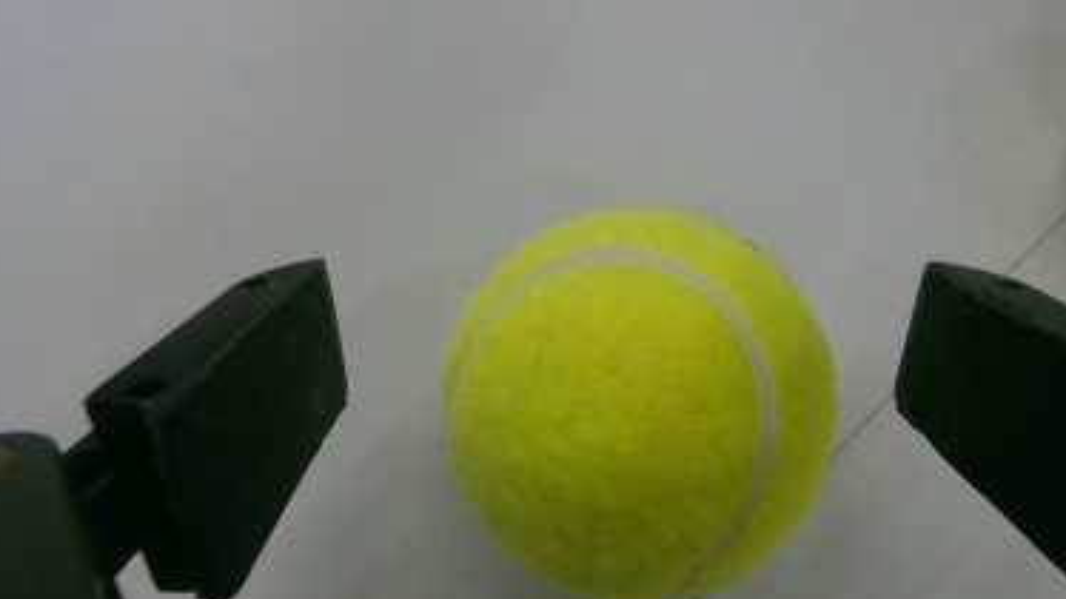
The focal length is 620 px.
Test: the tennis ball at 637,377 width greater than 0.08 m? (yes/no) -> No
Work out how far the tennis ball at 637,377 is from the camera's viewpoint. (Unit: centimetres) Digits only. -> 7.8
